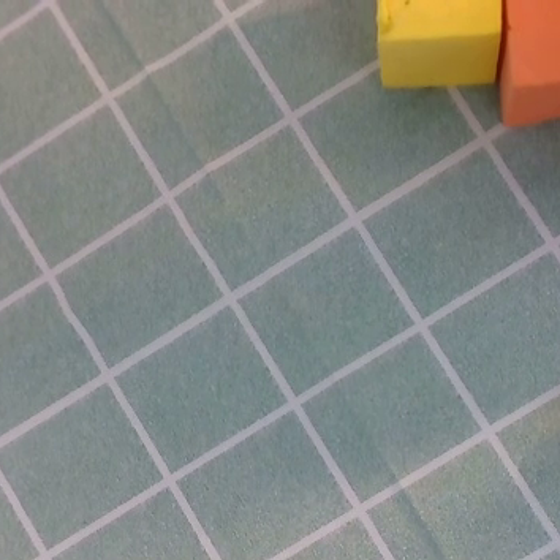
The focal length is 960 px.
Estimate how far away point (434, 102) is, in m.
0.324
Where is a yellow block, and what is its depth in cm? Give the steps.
Position in the image: (435, 43)
Opposite edges: (378, 43), (499, 43)
Size in pixels = 499 - 378 = 121 px
Real size: about 3.5 cm
Depth = focal length * real size / size in pixels = 960 * 3.5 / 121 = 27.8 cm
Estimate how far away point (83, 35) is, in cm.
34.1
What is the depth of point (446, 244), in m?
0.317
